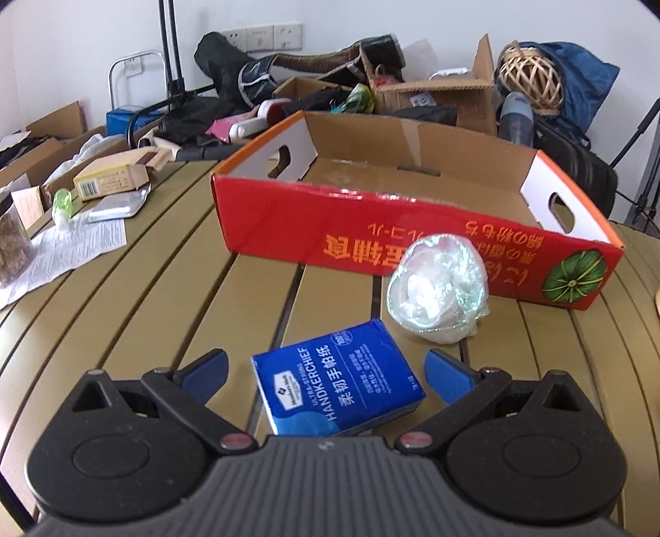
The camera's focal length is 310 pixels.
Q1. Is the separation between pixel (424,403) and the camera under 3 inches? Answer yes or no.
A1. no

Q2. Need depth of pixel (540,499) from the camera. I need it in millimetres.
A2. 34 millimetres

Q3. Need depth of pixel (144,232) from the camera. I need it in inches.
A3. 11.4 inches

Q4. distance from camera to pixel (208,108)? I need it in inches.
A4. 23.0 inches

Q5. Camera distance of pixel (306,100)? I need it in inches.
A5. 19.1 inches

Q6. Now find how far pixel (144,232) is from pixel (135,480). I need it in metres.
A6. 0.310 metres

